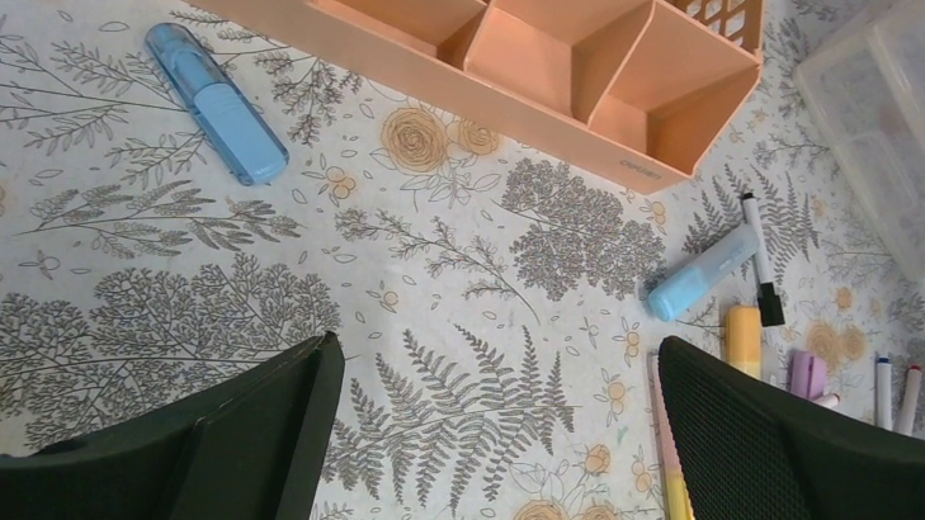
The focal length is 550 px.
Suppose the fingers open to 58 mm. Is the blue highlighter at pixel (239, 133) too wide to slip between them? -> no
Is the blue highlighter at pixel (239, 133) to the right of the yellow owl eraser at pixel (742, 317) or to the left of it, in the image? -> left
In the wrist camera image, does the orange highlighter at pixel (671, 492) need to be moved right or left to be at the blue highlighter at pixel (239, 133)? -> left
